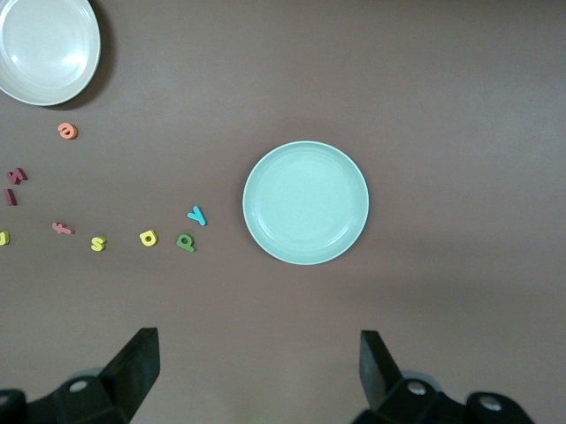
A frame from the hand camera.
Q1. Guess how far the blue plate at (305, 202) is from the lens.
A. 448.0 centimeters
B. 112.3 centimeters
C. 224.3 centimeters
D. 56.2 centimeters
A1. D.

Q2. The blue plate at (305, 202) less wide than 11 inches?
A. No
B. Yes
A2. B.

